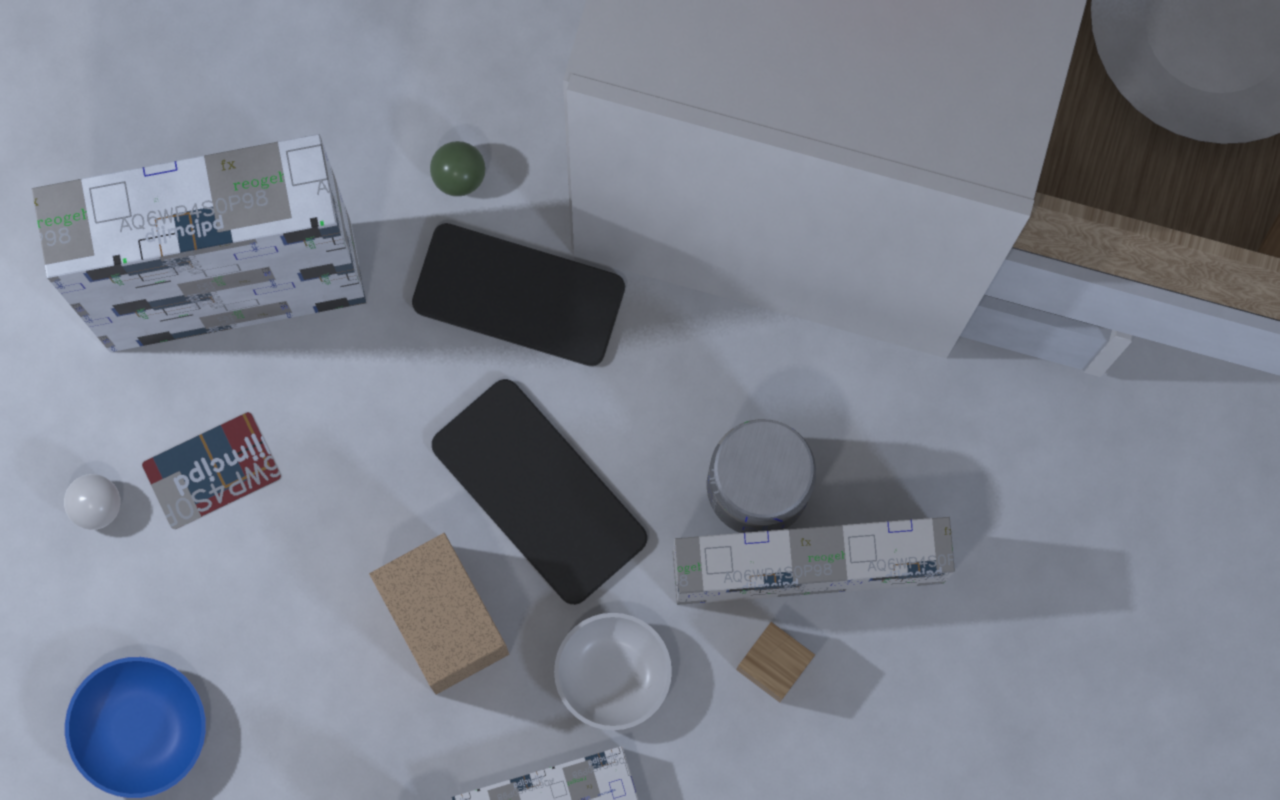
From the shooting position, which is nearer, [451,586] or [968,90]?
[968,90]

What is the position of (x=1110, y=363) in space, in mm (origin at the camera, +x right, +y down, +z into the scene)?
(328, -25, 2460)

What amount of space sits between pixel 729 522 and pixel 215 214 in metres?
0.454

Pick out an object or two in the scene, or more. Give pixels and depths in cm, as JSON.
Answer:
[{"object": "cube", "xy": [775, 662], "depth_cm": 245.7}, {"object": "phone", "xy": [539, 491], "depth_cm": 250.5}]

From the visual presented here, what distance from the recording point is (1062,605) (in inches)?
98.59

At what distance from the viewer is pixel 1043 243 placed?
2.164 meters

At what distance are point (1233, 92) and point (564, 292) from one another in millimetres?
544

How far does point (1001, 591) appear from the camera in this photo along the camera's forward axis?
2.505 metres

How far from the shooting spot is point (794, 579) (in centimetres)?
241.7

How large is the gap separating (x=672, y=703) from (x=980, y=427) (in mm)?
295

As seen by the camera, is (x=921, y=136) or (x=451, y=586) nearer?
(x=921, y=136)

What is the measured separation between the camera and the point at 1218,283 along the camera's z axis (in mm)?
2141

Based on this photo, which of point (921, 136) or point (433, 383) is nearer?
point (921, 136)

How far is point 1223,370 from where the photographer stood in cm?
253.1

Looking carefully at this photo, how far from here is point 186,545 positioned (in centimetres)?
250.5

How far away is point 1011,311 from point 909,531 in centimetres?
16.6

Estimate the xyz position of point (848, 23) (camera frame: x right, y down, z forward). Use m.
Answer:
(0.121, -0.218, 2.048)

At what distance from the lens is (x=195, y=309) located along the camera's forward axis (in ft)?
7.980
